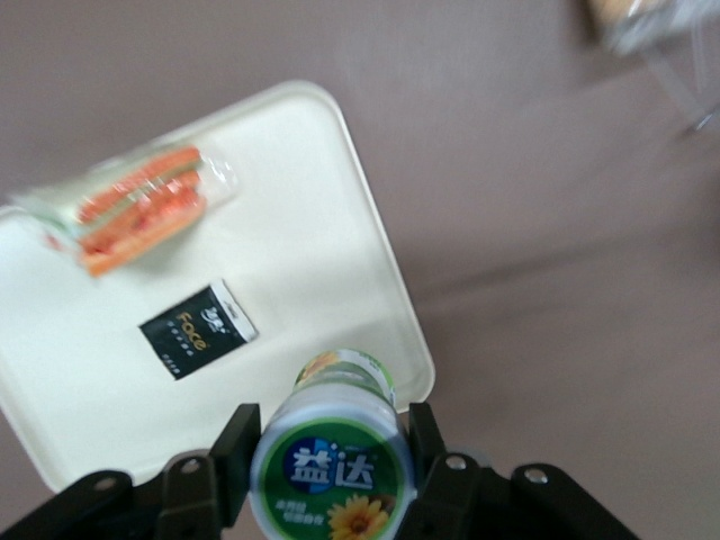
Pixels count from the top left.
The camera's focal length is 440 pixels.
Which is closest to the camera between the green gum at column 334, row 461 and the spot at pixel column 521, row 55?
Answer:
the green gum at column 334, row 461
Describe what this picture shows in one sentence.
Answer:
A black gripper holds a white container with a green label near a white tray, on which lie a plastic-wrapped sandwich and a small dark packet.
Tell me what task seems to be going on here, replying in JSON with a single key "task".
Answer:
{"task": "moving a green and white container with the gripper to or from a white tray"}
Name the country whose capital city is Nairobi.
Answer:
Kenya
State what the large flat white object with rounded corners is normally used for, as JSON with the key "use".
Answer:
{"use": "holding or carrying items"}
